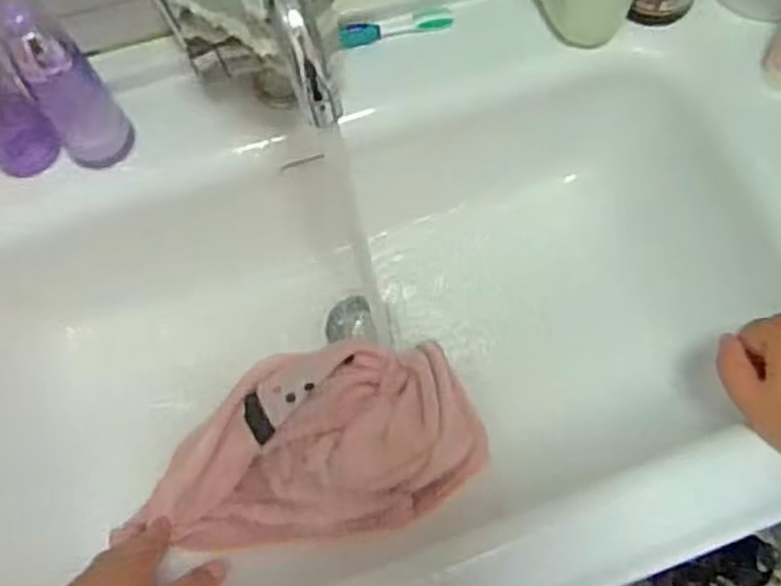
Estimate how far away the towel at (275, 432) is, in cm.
65.3
